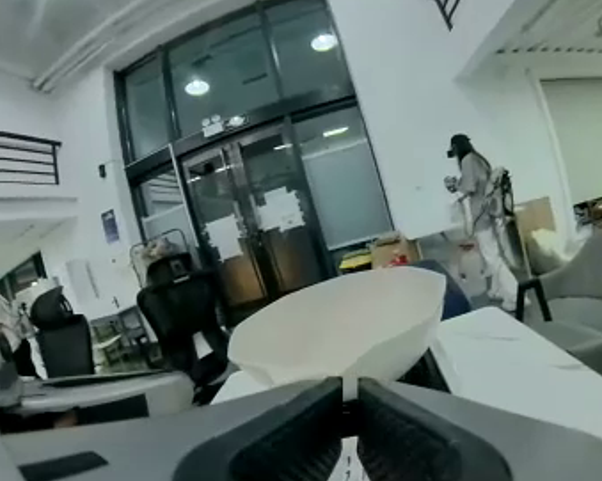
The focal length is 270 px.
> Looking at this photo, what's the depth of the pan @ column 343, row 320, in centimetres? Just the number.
43.9
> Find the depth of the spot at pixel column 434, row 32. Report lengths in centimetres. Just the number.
241.2
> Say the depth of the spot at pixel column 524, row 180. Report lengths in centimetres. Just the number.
236.7
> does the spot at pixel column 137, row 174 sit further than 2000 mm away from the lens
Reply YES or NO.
YES.
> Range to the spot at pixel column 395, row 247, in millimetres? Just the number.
2555
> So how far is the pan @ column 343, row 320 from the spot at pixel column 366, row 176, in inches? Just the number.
114.2
